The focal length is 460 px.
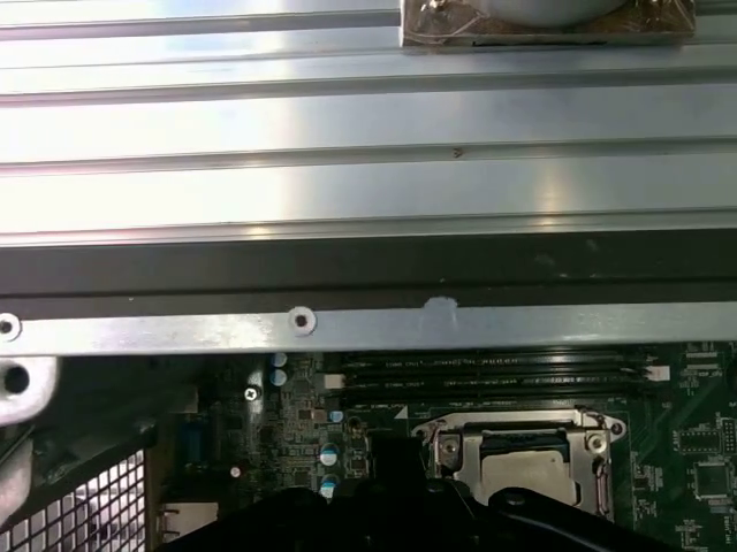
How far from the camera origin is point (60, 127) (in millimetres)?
249

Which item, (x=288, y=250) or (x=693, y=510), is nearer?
(x=288, y=250)

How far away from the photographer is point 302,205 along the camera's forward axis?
9.90 inches

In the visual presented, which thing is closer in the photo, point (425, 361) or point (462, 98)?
point (425, 361)

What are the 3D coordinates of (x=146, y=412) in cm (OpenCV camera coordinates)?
(-7.2, 4.3, 15.0)

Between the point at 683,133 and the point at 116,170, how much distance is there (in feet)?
1.02

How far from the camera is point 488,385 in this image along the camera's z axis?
8.66 inches

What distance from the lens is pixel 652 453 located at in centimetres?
21.8

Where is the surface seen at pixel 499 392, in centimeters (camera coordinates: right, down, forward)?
(6.4, 5.4, 21.9)

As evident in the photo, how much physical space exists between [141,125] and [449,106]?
0.561ft

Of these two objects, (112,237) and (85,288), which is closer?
(85,288)

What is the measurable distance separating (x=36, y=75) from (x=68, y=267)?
0.25 m

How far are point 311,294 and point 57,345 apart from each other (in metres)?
0.04

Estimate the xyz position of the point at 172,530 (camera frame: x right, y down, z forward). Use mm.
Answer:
(-82, 105, 190)

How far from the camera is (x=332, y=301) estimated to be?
0.07m

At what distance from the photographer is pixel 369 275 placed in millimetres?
75

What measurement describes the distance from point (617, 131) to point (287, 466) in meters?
0.25

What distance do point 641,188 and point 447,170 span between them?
106mm

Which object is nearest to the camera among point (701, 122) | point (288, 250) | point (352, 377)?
point (288, 250)

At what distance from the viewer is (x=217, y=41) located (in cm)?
25.4

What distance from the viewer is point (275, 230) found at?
252 mm

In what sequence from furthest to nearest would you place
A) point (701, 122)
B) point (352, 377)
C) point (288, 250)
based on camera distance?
point (701, 122) → point (352, 377) → point (288, 250)

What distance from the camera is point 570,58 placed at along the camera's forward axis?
25.3 cm
